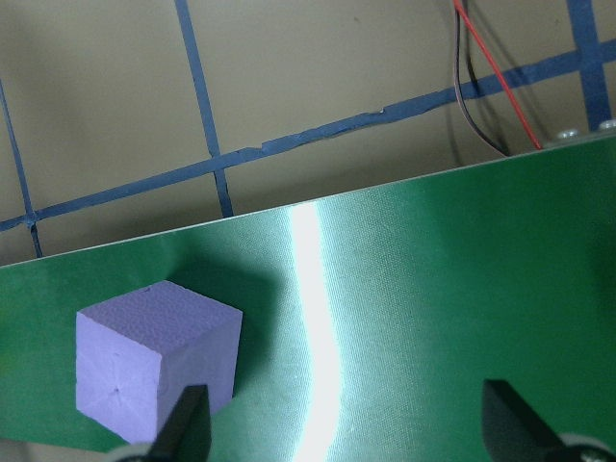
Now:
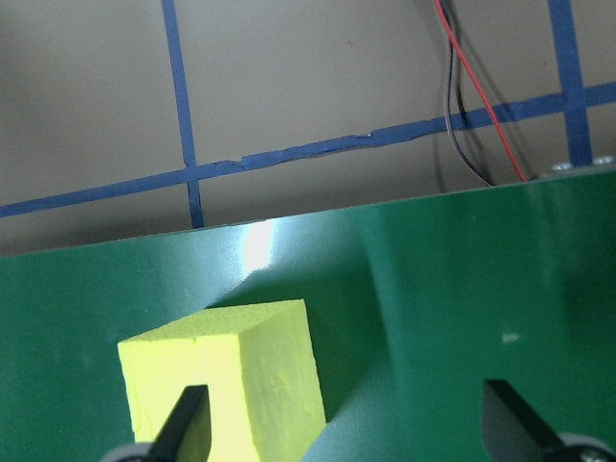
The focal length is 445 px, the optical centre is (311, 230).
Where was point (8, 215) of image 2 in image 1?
[59, 213]
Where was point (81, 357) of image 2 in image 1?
hidden
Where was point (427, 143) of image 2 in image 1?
[440, 116]
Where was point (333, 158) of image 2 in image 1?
[348, 137]
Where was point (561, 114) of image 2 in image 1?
[576, 73]
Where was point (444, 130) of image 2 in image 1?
[455, 101]
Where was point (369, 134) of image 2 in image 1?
[381, 110]
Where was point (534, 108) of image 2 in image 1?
[548, 69]
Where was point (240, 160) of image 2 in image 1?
[260, 146]
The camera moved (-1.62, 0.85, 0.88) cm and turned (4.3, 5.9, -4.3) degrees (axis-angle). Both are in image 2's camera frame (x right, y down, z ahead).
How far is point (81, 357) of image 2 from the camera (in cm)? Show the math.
In image 1: hidden, so can't triangulate
Estimated depth: about 26.7 cm
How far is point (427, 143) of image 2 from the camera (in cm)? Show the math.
In image 1: (440, 116)
Lens distortion: small
Corrected for the turn = (440, 116) rotated by (-4.3, -5.9, 4.3) degrees = (397, 161)
Shift in x = 397 - 427 = -30 px
Pixels from centre = 397 - 311 = 86 px
Depth = (focal length * move right - pixels from centre * move ahead) / shift = (445 * (-1.62) - 86 * 0.88) / (-30) = (-720.9 - 75.68) / (-30) = -796.58 / (-30) = 26.6 cm
